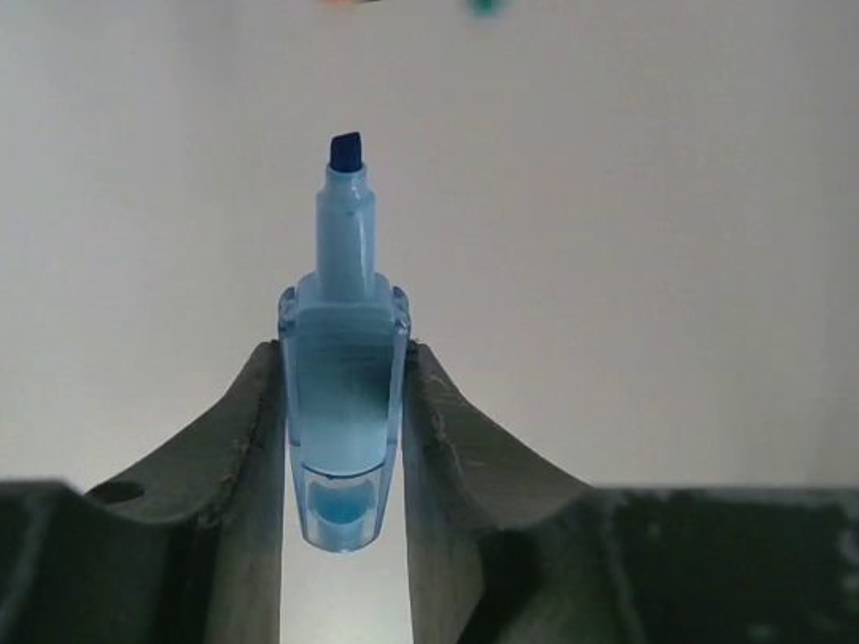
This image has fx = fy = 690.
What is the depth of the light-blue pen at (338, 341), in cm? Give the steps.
True size ≈ 2.5 cm
Endpoints: (280, 341), (408, 341)
Size in the image = 408 - 280 = 128 px
Depth = focal length · true size / size in the image = 690 · 2.5 / 128 = 13.5 cm
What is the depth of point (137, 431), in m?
0.270
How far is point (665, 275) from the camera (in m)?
0.358
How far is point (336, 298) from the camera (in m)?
0.131
